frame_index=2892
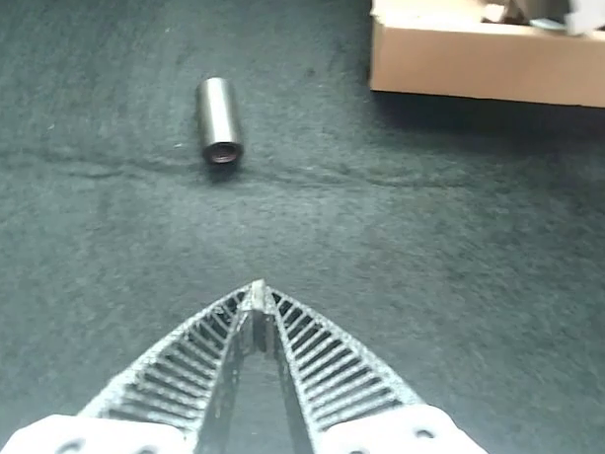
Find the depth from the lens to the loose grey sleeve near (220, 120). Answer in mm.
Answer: 181
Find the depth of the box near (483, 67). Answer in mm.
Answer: 184
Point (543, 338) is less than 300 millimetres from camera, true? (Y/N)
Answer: Y.
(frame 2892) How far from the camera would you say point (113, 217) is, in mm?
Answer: 179
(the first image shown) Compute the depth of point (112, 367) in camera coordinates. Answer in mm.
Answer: 157
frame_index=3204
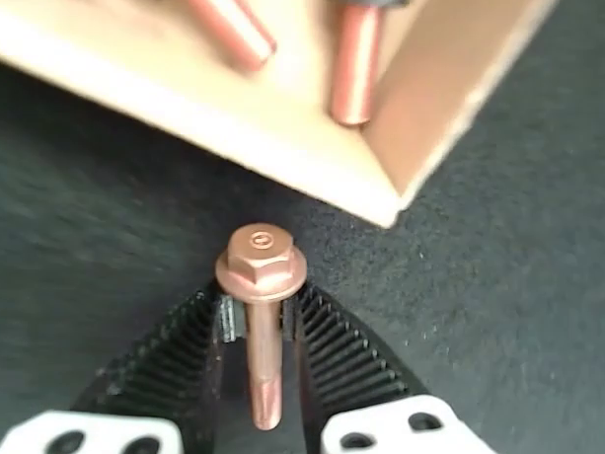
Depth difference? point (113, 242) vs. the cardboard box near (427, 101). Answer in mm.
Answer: 32
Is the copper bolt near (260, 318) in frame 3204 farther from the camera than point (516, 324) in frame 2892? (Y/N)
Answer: N.
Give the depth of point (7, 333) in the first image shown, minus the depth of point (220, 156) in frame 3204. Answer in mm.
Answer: 50
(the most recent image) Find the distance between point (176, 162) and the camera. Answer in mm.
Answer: 111
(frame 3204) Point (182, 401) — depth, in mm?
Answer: 83
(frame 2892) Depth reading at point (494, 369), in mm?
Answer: 157
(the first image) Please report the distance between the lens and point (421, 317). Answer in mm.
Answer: 164
